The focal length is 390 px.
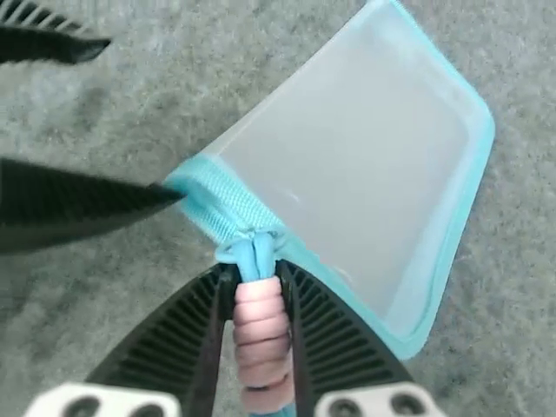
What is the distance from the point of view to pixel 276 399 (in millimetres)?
125

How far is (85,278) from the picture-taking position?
0.770 ft

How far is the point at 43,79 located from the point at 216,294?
0.689 feet

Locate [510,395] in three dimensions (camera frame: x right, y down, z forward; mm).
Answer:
(152, 128, 267)

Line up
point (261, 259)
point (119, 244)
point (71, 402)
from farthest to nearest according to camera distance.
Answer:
point (119, 244), point (261, 259), point (71, 402)

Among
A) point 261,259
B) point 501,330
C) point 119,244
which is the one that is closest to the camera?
point 261,259

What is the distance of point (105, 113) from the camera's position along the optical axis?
246 millimetres

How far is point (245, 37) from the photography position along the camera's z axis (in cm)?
26.8

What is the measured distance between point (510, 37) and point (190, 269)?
0.293m

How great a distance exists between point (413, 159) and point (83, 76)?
22.4 centimetres

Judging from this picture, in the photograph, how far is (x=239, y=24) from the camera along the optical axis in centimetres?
26.9

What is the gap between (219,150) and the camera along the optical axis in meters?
0.250

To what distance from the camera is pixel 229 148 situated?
0.248 metres

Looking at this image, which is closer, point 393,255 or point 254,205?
point 254,205

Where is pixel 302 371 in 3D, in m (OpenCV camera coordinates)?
(0.004, 0.037, 0.089)

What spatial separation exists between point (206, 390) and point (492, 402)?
25.2 centimetres

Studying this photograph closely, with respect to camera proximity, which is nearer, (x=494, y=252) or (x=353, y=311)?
(x=353, y=311)

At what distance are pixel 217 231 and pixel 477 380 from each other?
0.717ft

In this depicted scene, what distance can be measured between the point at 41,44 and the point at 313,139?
0.156m

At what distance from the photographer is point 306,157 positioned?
0.822 feet

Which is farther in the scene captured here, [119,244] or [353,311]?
[119,244]

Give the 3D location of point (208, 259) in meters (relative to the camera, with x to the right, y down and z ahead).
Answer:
(-0.049, 0.032, 0.247)

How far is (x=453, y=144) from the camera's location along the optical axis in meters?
0.290
